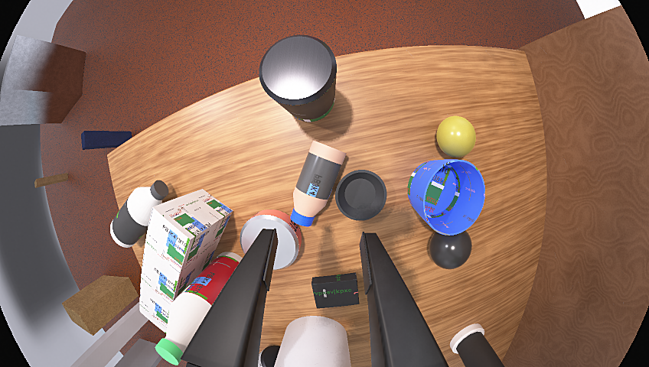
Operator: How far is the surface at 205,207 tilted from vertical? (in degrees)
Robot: 0°
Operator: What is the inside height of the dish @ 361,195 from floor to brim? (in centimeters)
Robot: 1.2 cm
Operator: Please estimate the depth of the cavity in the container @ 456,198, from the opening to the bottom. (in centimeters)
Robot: 6.5 cm
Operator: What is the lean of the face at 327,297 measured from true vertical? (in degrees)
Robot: 90°
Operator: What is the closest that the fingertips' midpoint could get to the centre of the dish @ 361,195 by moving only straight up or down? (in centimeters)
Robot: 4.8 cm
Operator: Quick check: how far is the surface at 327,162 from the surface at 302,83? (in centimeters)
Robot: 10.5 cm
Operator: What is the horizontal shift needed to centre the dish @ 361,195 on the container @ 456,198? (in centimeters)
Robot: 11.1 cm
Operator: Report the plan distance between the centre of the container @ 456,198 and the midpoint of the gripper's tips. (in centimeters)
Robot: 15.7 cm
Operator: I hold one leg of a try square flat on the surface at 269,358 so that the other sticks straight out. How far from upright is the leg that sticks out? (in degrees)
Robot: 90°
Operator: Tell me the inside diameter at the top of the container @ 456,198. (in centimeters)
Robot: 8.9 cm
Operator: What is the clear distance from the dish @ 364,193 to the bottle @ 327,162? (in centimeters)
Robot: 0.6 cm
